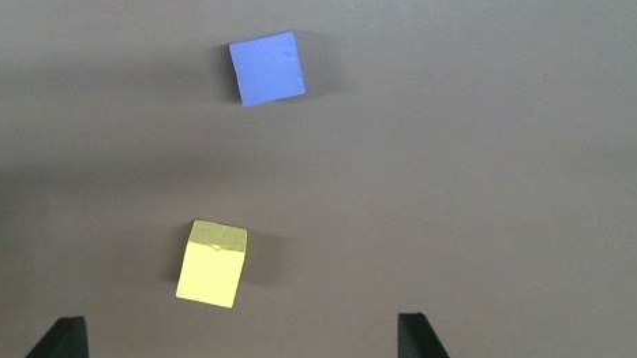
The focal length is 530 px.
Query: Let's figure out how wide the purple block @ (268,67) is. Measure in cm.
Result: 5.8
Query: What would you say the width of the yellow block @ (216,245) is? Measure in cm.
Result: 5.7
